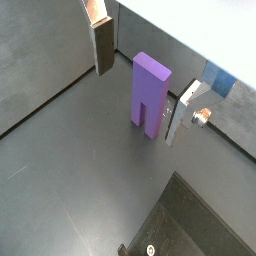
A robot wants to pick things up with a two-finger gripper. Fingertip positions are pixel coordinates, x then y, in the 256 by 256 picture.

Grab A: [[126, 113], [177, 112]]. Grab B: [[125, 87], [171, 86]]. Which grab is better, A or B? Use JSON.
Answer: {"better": "B", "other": "slips"}

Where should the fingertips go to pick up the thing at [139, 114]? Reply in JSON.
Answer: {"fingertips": [[129, 72], [172, 105]]}

